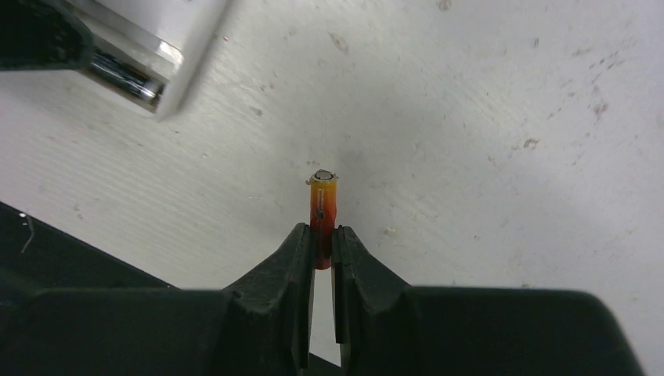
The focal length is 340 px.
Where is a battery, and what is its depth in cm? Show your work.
Pixel: (321, 182)
Endpoints: (320, 269), (322, 170)
Apparent span = √((322 − 320)² + (269 − 170)²) = 99 px
Physical span ≈ 4.2 cm
Depth = focal length × physical span / apparent span = 340 × 4.2 / 99 = 14.4 cm
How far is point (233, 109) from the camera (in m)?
0.151
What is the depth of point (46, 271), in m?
0.183
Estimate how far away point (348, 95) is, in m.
0.150
